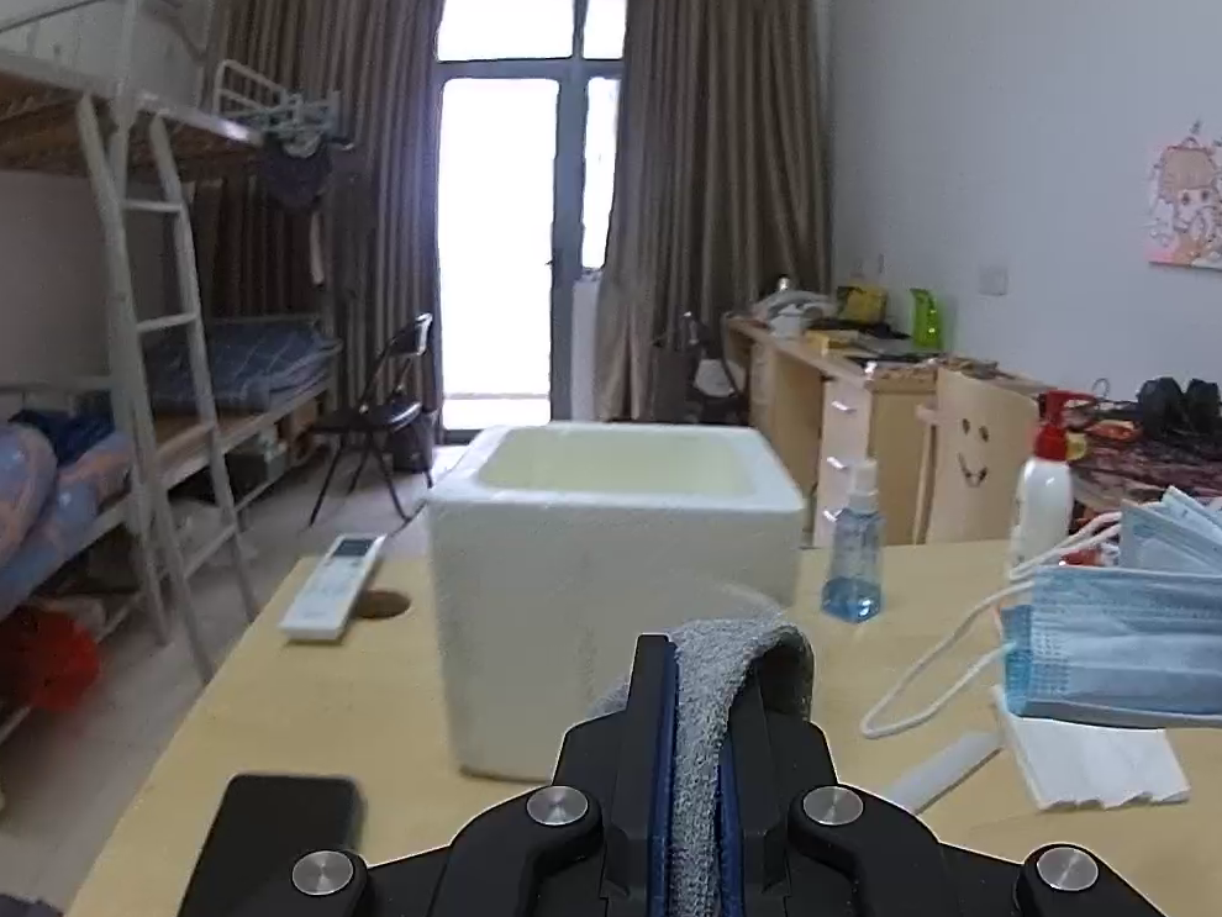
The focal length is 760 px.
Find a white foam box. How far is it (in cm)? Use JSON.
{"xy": [570, 538], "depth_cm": 33.9}
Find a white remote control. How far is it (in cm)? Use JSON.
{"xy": [316, 616], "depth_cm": 50.2}
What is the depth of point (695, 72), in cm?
344.1
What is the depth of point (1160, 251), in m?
1.44
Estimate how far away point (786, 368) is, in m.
2.69
